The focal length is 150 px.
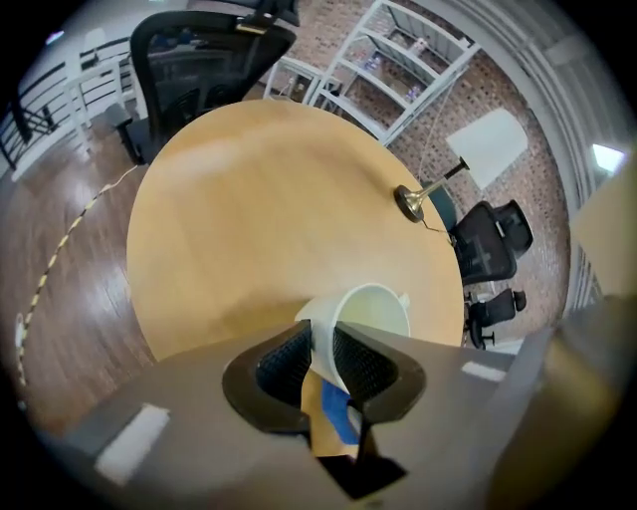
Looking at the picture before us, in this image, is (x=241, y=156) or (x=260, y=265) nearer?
(x=260, y=265)

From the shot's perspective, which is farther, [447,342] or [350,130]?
[350,130]

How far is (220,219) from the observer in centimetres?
16.0

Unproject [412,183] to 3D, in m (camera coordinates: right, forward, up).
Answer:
(0.413, 0.588, 0.303)

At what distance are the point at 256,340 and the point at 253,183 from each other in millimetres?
207

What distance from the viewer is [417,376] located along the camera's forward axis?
39 millimetres

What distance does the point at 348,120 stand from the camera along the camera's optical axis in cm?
175.2

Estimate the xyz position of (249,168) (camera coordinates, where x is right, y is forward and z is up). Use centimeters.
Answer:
(-11.2, 20.6, 12.9)

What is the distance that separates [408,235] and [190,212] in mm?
445

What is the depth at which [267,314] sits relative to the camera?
150 millimetres

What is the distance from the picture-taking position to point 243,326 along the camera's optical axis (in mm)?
134

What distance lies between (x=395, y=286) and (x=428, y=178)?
2325 millimetres

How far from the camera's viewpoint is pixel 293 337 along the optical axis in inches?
3.08

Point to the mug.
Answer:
(375, 308)

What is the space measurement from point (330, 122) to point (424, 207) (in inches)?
19.21

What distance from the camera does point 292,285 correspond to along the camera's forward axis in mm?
176

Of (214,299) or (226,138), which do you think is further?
(226,138)

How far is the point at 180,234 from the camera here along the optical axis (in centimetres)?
13.1
